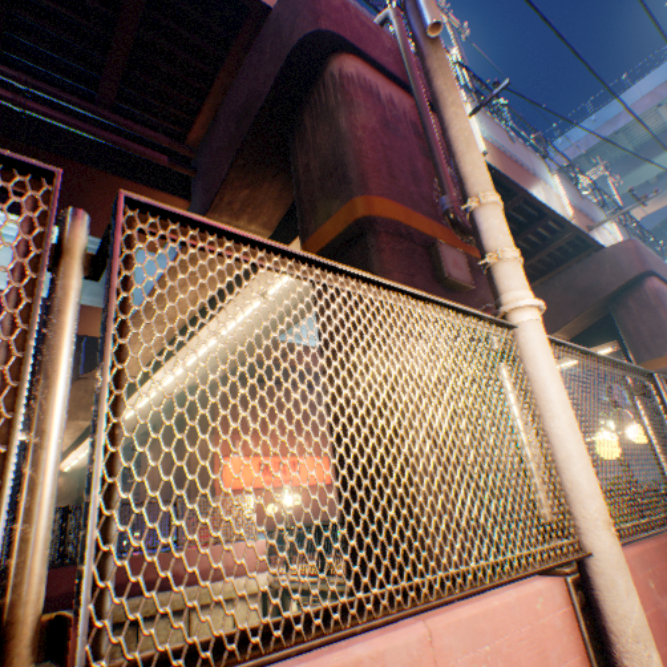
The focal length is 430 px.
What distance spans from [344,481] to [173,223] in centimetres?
418

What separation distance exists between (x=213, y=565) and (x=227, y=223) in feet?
26.7

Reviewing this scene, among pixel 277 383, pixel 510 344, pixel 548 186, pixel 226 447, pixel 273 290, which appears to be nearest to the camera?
pixel 510 344

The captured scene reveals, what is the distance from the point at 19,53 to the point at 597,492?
33.5 ft

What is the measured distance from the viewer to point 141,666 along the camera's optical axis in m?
0.81

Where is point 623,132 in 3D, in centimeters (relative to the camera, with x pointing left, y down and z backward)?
(-2095, -1460, -3201)

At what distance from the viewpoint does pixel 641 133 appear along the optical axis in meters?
32.2

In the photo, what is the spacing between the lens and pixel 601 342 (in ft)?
54.7

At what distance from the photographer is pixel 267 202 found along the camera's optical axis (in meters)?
8.28

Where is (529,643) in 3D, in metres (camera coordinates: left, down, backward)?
(-0.82, 1.31, -1.81)

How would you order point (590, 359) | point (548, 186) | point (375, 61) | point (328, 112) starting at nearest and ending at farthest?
point (590, 359)
point (328, 112)
point (375, 61)
point (548, 186)

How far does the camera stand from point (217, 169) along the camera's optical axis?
7961 mm

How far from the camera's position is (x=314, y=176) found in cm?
627

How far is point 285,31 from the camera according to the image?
661 centimetres

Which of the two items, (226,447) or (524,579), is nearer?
(524,579)

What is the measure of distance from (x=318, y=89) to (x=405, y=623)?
276 inches

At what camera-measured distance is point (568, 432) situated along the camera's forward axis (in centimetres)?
219

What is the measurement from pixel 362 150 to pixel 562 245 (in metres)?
12.9

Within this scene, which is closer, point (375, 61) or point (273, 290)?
point (375, 61)

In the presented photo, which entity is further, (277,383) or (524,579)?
(277,383)

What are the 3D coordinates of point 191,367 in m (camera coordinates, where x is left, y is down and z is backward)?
(4.59, 1.09, -13.51)

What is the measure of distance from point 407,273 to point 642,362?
1355 centimetres

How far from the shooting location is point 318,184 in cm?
615
